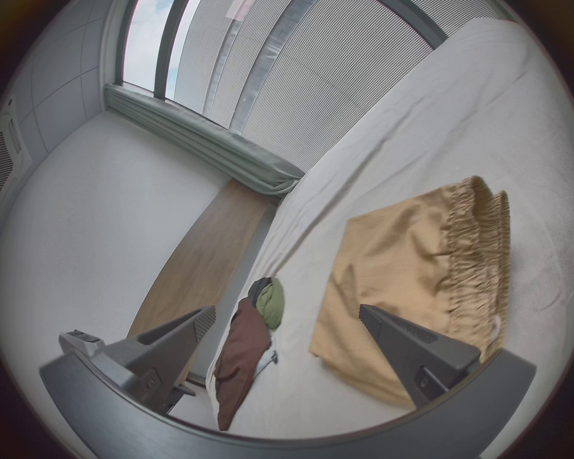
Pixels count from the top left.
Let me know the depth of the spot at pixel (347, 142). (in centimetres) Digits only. 67.5
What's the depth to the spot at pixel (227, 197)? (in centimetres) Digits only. 114.6
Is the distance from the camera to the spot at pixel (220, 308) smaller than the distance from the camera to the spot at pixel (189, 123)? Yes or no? yes
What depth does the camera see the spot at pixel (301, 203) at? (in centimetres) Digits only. 78.1
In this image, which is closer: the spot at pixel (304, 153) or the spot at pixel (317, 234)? spot at pixel (317, 234)
